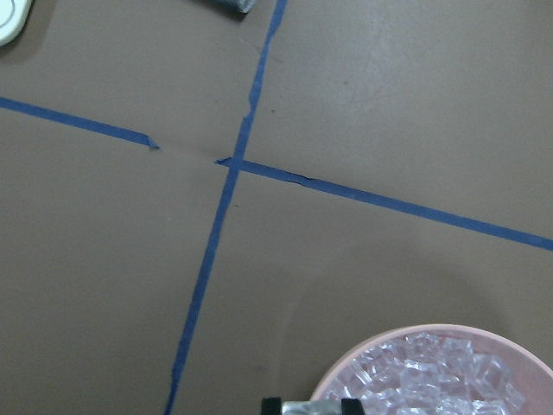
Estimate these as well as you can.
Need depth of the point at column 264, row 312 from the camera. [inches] 14.3 inches
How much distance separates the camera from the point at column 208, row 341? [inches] 14.2 inches
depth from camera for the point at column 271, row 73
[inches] 15.4 inches
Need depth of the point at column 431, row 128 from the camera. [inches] 15.1 inches
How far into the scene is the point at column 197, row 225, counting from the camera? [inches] 14.7 inches
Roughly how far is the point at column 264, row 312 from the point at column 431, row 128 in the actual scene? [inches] 9.2 inches
